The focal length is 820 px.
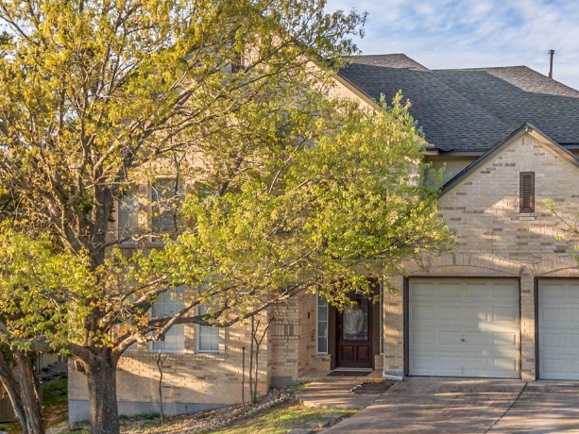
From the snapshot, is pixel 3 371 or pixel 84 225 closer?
pixel 84 225

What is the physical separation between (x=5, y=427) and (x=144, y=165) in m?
11.9

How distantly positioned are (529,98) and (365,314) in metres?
7.29

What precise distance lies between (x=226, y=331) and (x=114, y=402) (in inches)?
215

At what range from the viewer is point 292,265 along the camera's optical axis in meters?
11.5

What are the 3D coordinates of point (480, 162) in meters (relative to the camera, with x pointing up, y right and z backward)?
(1.13, 3.93, -16.55)

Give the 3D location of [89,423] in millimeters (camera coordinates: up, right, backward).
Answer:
(-4708, -4483, -19431)

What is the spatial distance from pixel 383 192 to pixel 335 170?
194cm

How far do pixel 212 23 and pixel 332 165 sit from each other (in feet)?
8.49

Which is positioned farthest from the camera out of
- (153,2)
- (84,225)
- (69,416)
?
(69,416)

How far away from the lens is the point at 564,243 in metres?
16.0

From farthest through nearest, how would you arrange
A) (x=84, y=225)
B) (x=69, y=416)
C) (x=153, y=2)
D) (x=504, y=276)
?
(x=69, y=416) > (x=504, y=276) > (x=84, y=225) > (x=153, y=2)

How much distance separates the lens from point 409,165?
15104mm

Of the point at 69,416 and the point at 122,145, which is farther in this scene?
the point at 69,416

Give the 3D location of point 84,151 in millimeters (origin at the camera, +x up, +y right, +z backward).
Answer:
(883, -2725, -11660)

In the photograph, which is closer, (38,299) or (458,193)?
(38,299)

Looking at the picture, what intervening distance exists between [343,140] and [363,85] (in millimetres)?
8976

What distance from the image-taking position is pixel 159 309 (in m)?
18.8

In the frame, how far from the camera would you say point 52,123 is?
11.7 metres

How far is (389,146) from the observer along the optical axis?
13.4m

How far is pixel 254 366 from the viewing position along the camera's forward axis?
17668 millimetres

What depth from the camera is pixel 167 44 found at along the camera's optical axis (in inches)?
448

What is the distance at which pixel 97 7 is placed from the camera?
36.6ft
